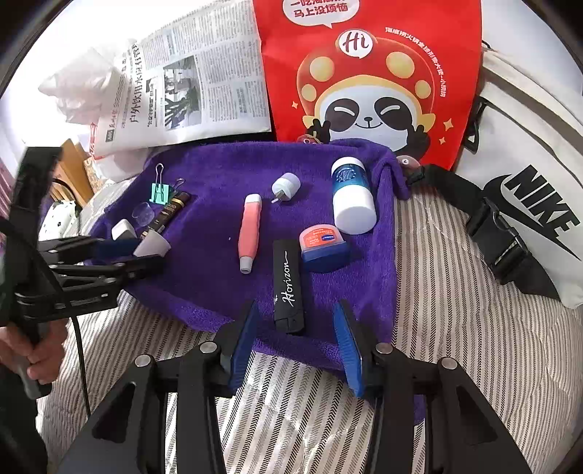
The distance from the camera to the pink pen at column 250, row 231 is 8 inches.
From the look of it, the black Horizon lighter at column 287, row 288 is 6 inches from the camera.
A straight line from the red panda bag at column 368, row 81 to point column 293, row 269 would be 8 inches long.
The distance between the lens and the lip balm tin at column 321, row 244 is 7 inches.
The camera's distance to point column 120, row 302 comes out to 7 inches.
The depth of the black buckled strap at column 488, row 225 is 6 inches.
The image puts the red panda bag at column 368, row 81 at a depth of 7 inches.
